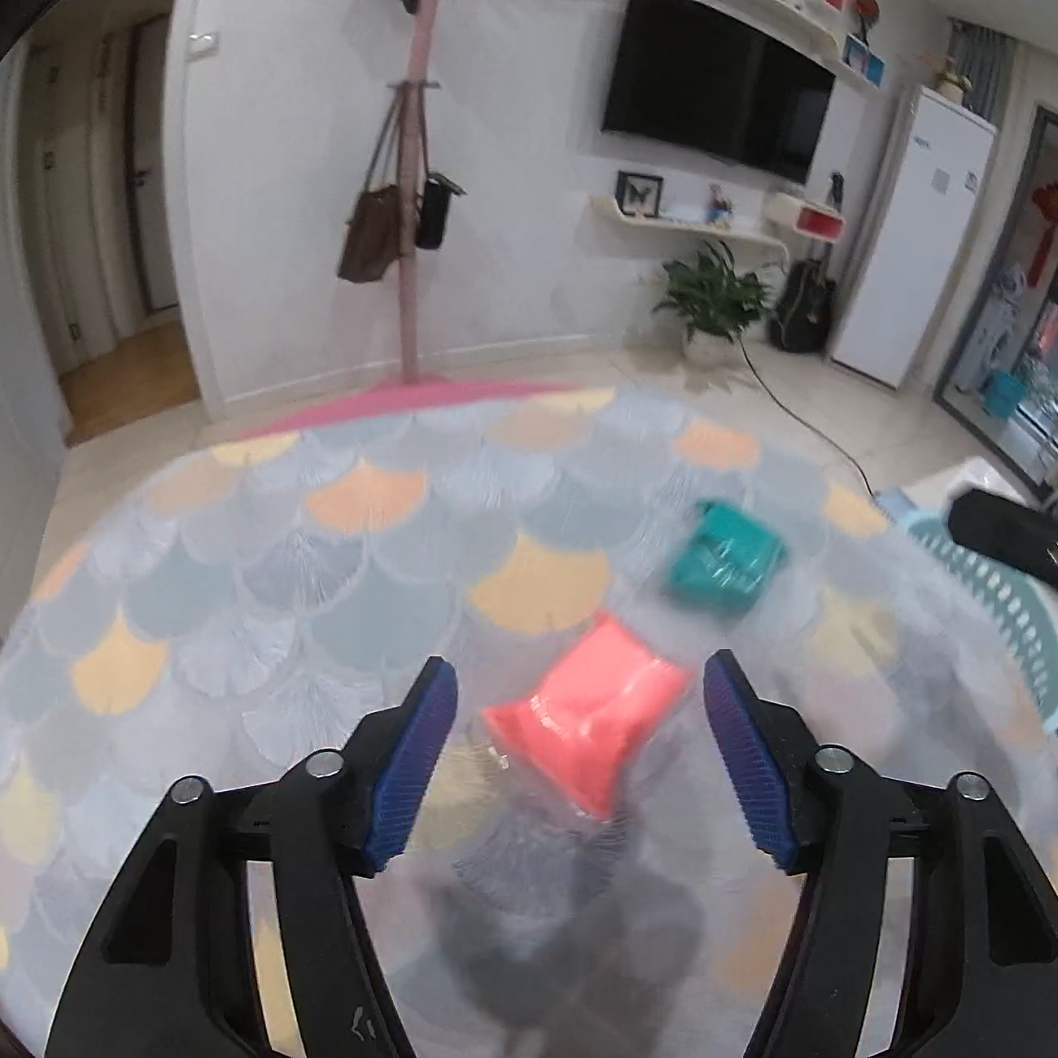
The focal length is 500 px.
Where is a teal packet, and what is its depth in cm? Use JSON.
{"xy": [724, 561], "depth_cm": 19.6}
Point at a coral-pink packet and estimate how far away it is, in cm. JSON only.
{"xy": [590, 717], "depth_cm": 15.2}
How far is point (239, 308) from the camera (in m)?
1.147
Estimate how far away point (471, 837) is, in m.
0.138
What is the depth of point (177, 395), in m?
1.425
